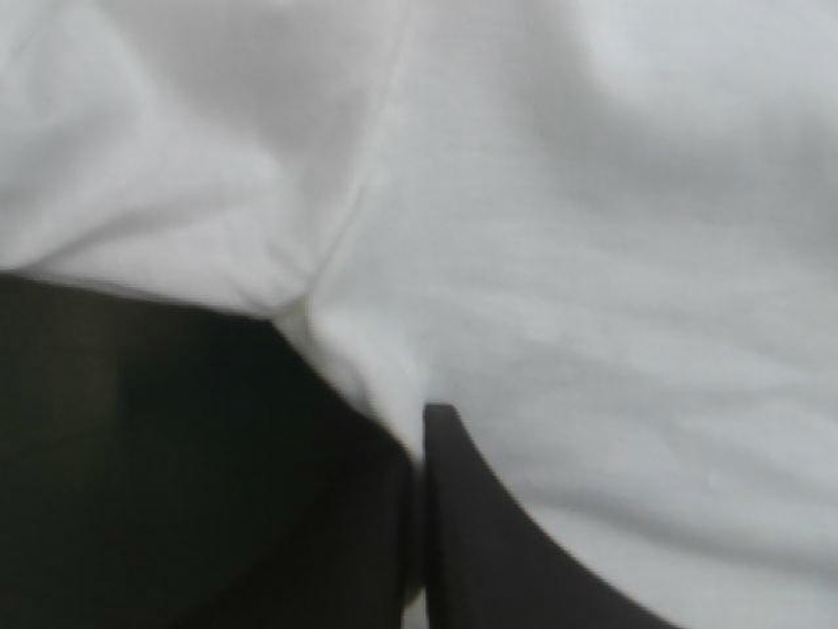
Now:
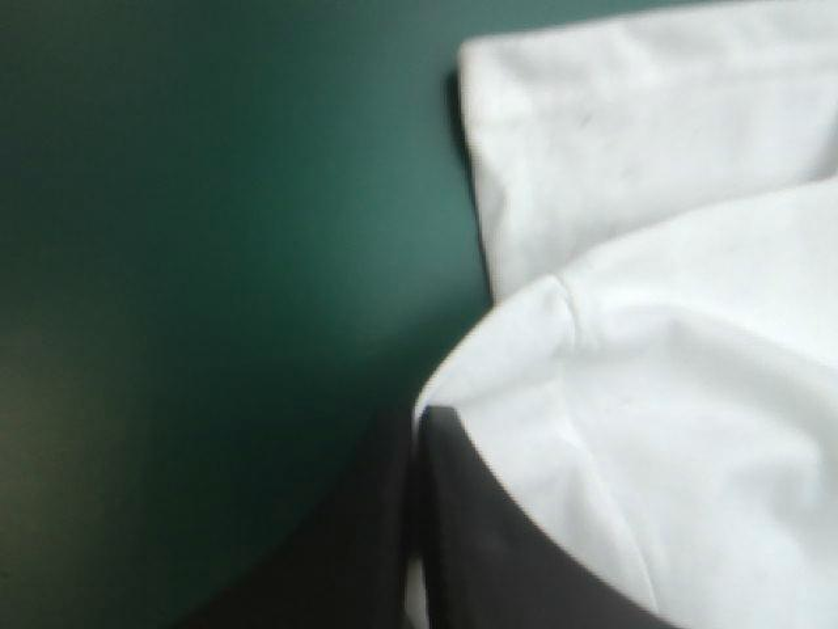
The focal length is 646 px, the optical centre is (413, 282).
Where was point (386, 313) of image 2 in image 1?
out of view
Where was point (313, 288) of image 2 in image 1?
out of view
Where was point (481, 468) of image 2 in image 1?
on the gripper
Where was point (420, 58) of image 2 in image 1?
out of view
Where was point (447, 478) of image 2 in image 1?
on the gripper
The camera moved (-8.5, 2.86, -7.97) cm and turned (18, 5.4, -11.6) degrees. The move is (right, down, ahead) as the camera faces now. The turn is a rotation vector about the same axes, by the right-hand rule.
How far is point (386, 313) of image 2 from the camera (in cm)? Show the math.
Match in image 1: out of view, so can't triangulate
Estimated depth ≈ 17.2 cm
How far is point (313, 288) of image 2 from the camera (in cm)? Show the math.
Match in image 1: out of view, so can't triangulate
Estimated depth ≈ 16.9 cm
